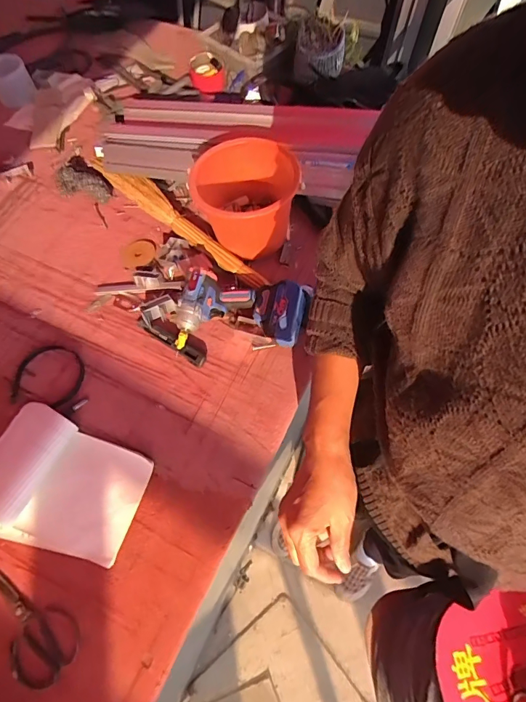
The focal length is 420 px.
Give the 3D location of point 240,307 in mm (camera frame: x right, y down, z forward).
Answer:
(-47, -89, 853)

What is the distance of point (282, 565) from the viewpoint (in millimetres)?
1293

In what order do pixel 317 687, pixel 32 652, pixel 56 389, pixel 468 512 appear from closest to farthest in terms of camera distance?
pixel 468 512, pixel 32 652, pixel 56 389, pixel 317 687

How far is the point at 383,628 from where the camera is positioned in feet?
1.859

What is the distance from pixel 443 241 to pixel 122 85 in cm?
143.5

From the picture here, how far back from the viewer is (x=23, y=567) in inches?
27.63

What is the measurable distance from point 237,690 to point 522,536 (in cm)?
121.0

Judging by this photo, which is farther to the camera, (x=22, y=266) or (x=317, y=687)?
(x=317, y=687)

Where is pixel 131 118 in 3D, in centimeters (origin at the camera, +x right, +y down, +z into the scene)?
(-33.6, -59.4, 106.5)

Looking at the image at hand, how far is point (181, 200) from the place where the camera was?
3.456ft

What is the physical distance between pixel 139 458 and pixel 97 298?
1.260 feet

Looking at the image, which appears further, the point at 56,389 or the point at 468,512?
the point at 56,389

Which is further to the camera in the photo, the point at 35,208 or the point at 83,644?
the point at 35,208

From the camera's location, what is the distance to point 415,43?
5.375 ft

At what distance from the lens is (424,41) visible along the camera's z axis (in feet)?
5.265

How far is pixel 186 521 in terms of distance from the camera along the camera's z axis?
72.4cm

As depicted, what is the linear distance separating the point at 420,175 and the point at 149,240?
868 millimetres

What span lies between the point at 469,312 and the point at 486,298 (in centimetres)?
1.6

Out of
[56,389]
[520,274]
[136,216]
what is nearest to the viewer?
[520,274]

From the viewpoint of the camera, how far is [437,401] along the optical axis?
0.297 metres

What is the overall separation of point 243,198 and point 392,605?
2.846ft

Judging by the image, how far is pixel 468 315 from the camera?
0.248 meters

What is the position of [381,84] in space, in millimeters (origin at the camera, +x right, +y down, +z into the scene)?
(409, -922, 1439)
